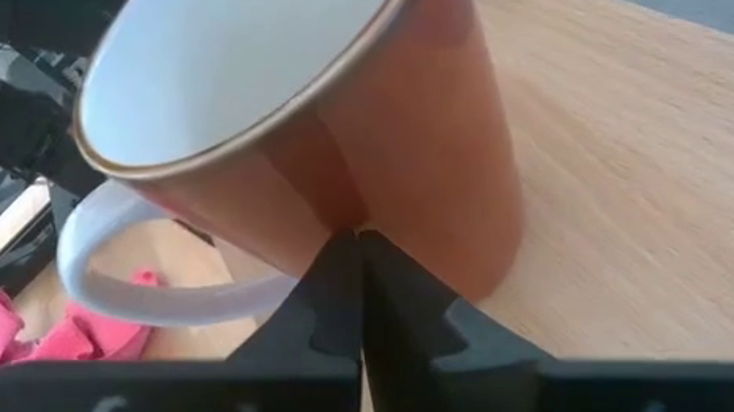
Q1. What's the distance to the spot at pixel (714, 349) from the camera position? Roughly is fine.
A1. Somewhere near 15 cm.

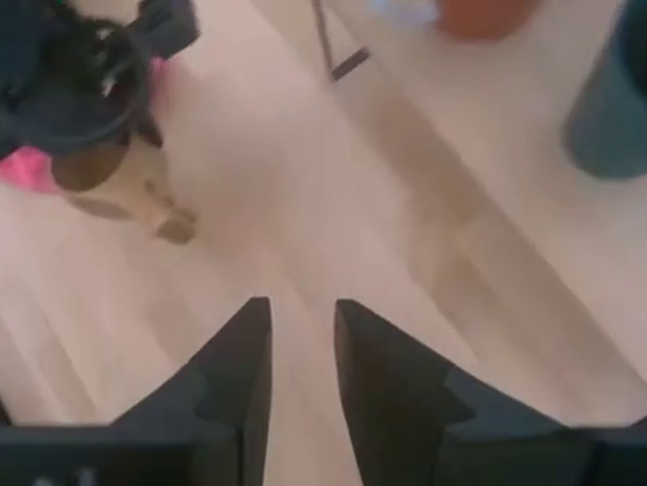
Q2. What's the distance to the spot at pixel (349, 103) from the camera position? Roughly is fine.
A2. Somewhere near 51 cm.

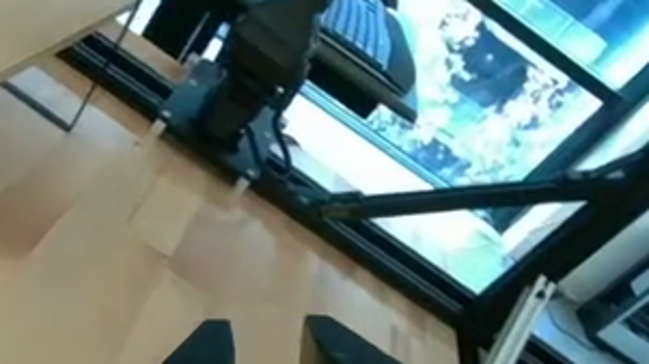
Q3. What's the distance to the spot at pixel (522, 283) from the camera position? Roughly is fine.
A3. Somewhere near 77 cm.

